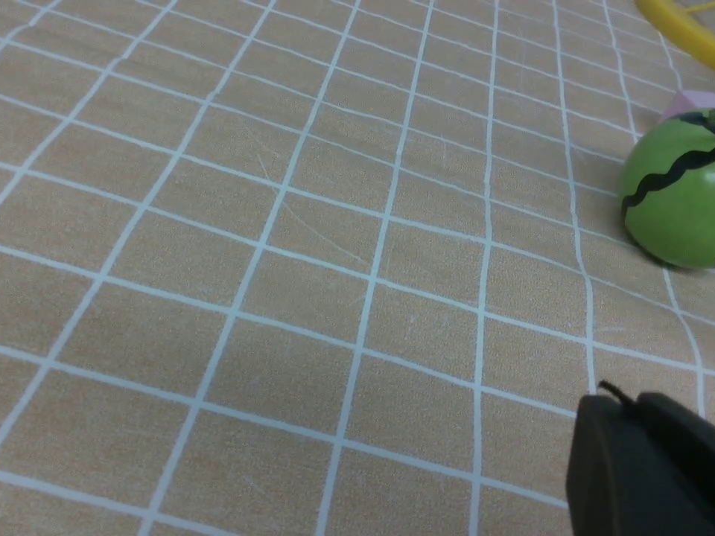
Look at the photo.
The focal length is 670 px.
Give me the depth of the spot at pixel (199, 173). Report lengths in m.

0.289

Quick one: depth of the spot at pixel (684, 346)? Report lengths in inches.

11.7

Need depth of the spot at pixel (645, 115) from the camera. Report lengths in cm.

44.6

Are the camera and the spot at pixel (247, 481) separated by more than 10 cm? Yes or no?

Yes

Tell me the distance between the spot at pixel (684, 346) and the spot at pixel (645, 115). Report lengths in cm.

20.7

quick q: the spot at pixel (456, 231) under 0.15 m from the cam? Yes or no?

No

